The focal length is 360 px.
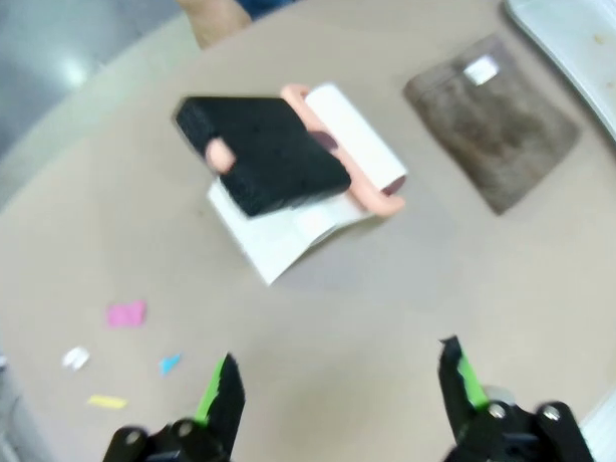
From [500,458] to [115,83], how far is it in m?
1.629

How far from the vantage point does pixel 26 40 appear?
1326mm

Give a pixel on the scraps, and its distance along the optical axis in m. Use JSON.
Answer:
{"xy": [125, 312], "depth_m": 0.315}

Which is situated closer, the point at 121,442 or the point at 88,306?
the point at 121,442

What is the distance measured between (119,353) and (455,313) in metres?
0.321

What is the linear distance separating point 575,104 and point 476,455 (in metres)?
0.457

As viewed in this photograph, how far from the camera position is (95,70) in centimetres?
130.4

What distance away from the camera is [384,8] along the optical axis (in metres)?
0.376

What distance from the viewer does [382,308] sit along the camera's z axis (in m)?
0.311

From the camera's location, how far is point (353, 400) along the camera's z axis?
29.7 centimetres

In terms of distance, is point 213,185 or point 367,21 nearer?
point 213,185

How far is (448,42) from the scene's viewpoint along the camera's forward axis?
0.365m

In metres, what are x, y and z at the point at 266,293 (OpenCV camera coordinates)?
(-0.037, 0.055, 0.316)

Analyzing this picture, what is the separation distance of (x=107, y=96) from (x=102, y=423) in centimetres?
138.1

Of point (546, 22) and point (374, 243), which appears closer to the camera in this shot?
point (374, 243)

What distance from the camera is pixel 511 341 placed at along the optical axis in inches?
11.87

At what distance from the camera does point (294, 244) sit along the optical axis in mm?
288

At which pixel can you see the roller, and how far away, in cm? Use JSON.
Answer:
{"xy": [287, 165], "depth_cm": 19.9}

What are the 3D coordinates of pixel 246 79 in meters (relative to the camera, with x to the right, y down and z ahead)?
(-0.065, -0.159, 0.359)
